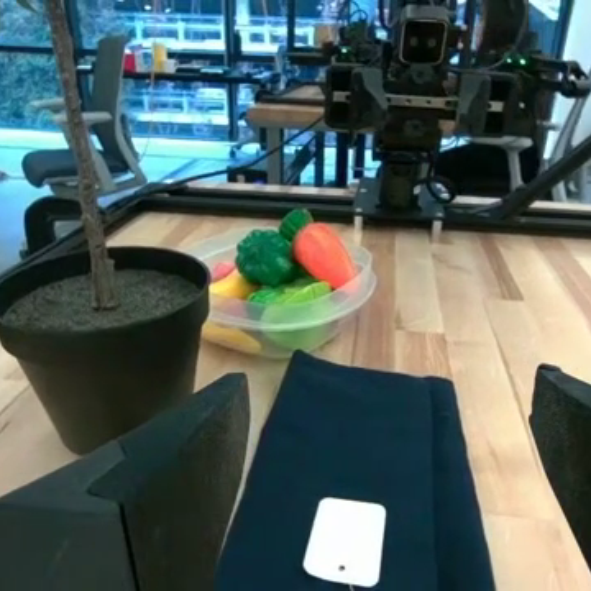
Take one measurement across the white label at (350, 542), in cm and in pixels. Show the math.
True size ~ 3.5 cm
Edges: (310, 537), (382, 547)
Size in the image = sqrt((382 - 310)**2 + (547 - 537)**2) = 73 px
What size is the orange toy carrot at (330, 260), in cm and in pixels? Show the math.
True size ~ 6.0 cm
Edges: (300, 230), (349, 280)
Size in the image = sqrt((349 - 300)**2 + (280 - 230)**2) = 70 px
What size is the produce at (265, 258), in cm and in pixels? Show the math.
True size ~ 4.7 cm
Edges: (237, 258), (291, 258)
Size in the image = 291 - 237 = 54 px
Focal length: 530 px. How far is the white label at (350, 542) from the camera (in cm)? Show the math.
Depth = focal length * true size / size in the image = 530 * 3.5 / 73 = 25.4 cm
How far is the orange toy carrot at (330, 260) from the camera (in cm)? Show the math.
Depth = focal length * true size / size in the image = 530 * 6.0 / 70 = 45.4 cm
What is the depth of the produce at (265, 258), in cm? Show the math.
Depth = focal length * true size / size in the image = 530 * 4.7 / 54 = 46.1 cm
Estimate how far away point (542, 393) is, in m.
0.100
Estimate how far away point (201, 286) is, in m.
0.330
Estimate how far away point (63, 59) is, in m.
0.261
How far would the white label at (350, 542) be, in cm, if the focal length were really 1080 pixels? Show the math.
Depth = focal length * true size / size in the image = 1080 * 3.5 / 73 = 51.8 cm
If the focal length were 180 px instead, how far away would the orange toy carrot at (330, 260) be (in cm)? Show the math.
Depth = focal length * true size / size in the image = 180 * 6.0 / 70 = 15.4 cm
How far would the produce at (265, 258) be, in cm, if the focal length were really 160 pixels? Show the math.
Depth = focal length * true size / size in the image = 160 * 4.7 / 54 = 13.9 cm
